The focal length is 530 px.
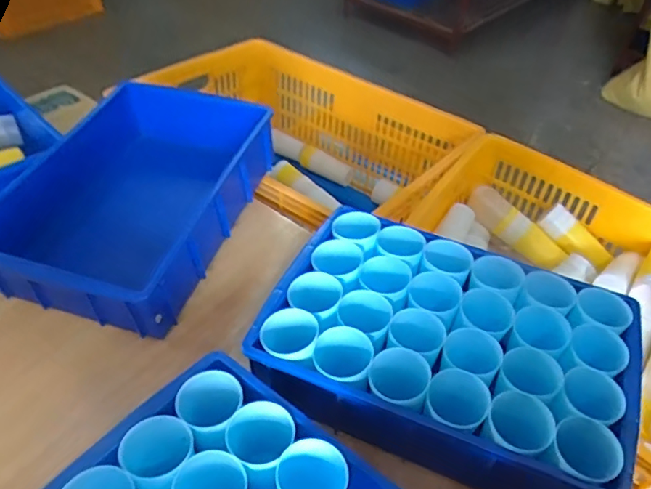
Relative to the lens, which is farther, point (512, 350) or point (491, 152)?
point (491, 152)

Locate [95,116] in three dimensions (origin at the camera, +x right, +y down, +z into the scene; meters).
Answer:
(-0.353, -0.195, 0.842)

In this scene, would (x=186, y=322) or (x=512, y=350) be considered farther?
(x=186, y=322)

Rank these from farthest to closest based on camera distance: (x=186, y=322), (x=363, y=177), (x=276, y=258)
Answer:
(x=363, y=177) > (x=276, y=258) > (x=186, y=322)

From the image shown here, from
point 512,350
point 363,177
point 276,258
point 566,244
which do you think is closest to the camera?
point 512,350

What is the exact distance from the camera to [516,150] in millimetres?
1018

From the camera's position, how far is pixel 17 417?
23.97 inches

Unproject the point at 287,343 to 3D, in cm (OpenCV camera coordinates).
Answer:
(-4.1, 10.9, 57.8)

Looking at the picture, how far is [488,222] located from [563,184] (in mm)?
150

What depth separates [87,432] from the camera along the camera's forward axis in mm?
601

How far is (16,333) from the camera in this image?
678 millimetres

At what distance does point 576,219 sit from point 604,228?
2.03 inches

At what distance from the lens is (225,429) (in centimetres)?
49.9

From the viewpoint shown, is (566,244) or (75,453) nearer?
(75,453)

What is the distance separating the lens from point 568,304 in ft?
2.002

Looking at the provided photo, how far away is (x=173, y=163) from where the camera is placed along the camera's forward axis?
0.884 metres

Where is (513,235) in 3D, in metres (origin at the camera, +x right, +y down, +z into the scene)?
(0.360, -0.016, 1.008)

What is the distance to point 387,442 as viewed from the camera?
568mm

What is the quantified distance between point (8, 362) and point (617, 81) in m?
2.487

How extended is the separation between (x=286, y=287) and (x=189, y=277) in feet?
0.531

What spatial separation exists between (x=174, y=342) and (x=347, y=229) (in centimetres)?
26.8

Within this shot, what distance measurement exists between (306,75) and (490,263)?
73.4 centimetres

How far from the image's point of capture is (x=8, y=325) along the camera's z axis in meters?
0.685
